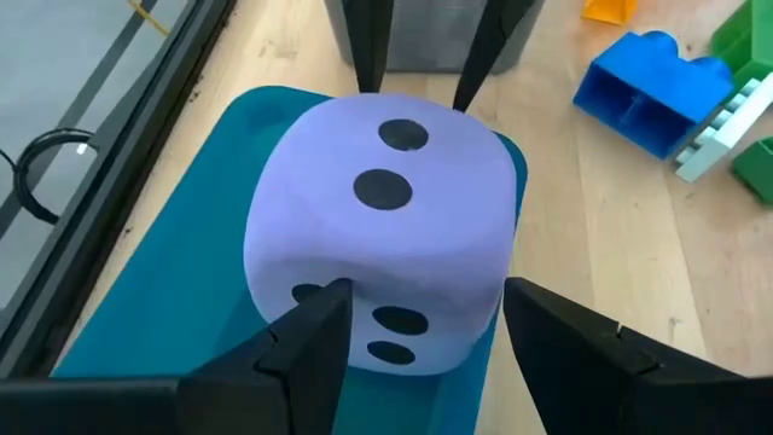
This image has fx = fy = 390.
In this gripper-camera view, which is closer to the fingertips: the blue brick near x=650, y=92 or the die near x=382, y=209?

die

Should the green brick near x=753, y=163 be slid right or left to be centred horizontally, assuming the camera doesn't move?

left

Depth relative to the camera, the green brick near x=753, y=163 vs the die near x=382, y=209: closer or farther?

farther

